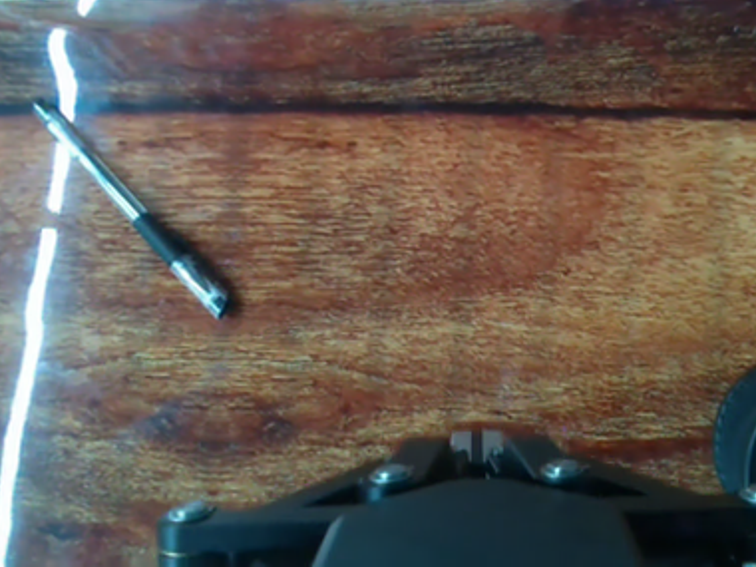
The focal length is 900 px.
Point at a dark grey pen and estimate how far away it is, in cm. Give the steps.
Pixel: (172, 249)
Endpoints: (35, 102), (225, 308)
Span in the image = √((225 − 35)² + (308 − 102)²) = 280 px
Physical span ≈ 14.6 cm
Distance from the camera = focal length × physical span ÷ span in the image = 900 × 14.6 ÷ 280 = 46.9 cm
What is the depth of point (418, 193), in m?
0.439
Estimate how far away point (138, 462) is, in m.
0.435
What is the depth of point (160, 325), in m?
0.443
